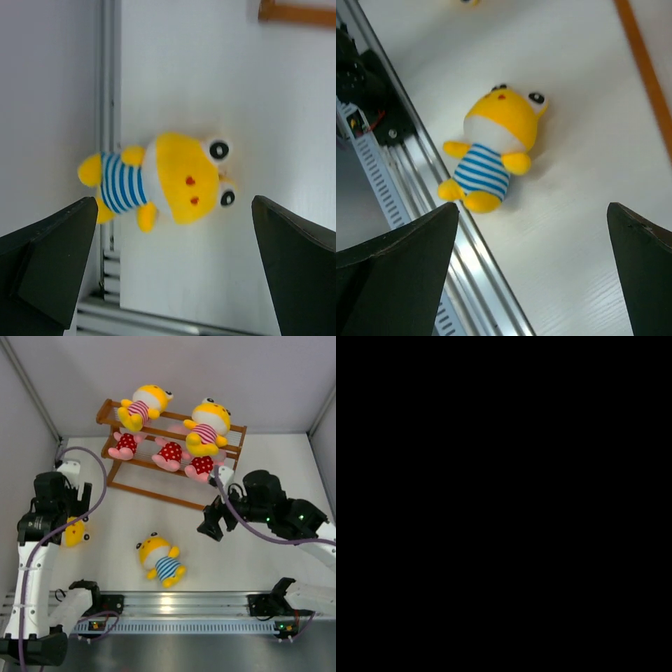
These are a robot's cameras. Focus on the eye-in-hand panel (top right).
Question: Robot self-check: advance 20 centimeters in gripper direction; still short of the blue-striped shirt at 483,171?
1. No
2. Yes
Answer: 1.

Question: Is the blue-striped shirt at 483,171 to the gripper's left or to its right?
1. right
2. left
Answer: 2.

